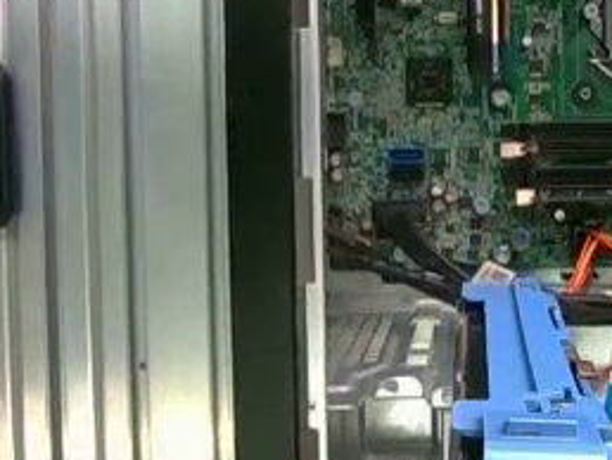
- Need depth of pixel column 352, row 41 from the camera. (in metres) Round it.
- 0.43 metres.
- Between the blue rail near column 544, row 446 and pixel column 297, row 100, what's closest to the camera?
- The blue rail near column 544, row 446.
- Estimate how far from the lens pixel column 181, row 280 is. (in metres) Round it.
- 0.47 metres.
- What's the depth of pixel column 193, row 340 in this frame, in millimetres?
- 474 millimetres.
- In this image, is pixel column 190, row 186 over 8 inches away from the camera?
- Yep.
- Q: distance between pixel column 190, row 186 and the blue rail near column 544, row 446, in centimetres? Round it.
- 35 centimetres.
